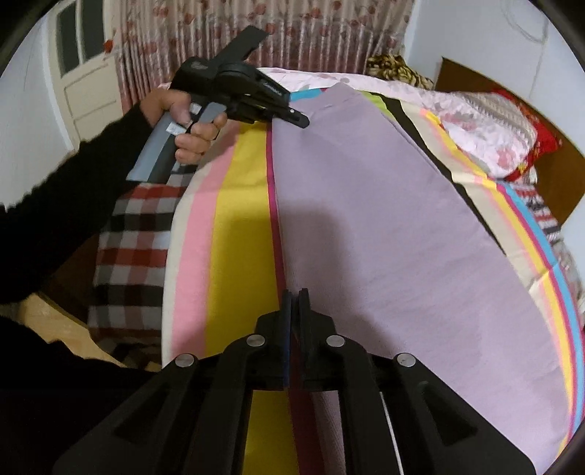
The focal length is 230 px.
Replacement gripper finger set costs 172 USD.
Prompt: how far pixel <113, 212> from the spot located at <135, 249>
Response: approximately 11.8 centimetres

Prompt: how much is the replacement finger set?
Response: The replacement finger set costs 172 USD.

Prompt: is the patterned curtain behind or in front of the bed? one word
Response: behind

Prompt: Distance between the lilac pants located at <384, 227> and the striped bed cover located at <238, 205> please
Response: approximately 12.0 centimetres

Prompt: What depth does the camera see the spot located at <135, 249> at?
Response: approximately 36.0 centimetres

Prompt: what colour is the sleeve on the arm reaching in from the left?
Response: black

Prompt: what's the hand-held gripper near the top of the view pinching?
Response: It's pinching a corner of the plain greyish-lilac fabric.

